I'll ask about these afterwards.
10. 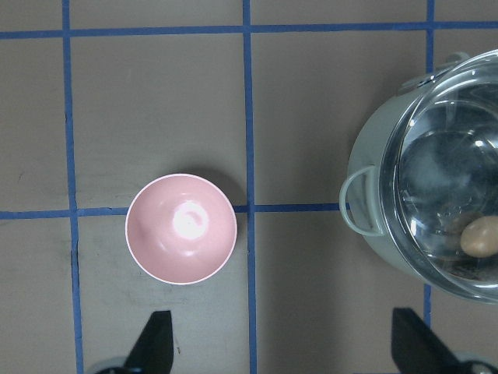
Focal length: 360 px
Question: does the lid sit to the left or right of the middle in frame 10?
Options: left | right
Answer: right

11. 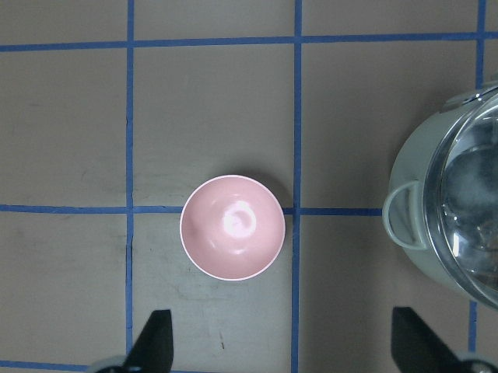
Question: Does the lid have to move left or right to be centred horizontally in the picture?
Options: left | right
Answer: left

